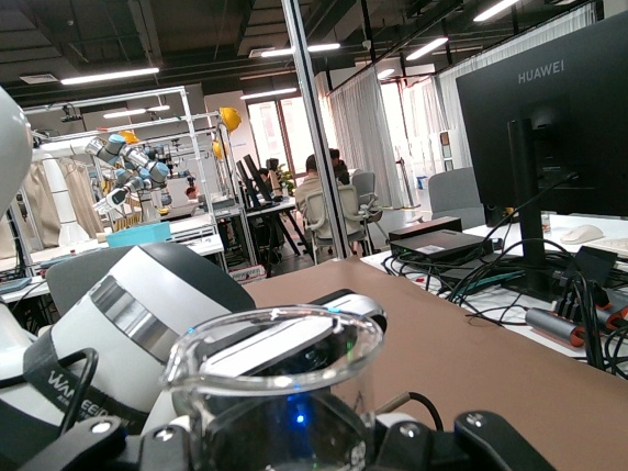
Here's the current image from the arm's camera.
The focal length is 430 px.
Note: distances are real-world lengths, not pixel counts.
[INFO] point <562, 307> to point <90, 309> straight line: 64.0 cm
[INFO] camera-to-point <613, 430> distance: 41.2 cm
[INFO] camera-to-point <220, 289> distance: 28.9 cm
